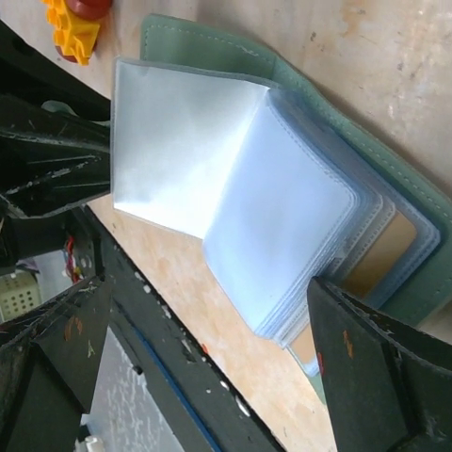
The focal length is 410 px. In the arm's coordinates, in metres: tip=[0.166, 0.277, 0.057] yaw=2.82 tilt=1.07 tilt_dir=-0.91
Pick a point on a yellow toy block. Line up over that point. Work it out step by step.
Yellow toy block: at (76, 30)
Spot straight below the gripper: (256, 269)
Gap right in the picture ≈ -0.176 m
Gap up in the picture ≈ 0.097 m
Picture right, in the arm's axes = (cos(yaw), sin(yaw)) = (cos(2.82), sin(2.82)) = (-0.949, 0.316)
Picture up, in the arm's axes = (-sin(yaw), cos(yaw)) = (-0.316, -0.949)
Move = gap right × picture right + gap up × picture up = -0.176 × (-0.949, 0.316) + 0.097 × (-0.316, -0.949) = (0.136, -0.148) m
Goal = tip + move = (0.166, 0.277) + (0.136, -0.148) = (0.302, 0.129) m
Length of the move = √(0.136² + (-0.148)²) = 0.201 m
Lined up before the move (within 0.02 m)? 0.201 ≥ 0.02, so no
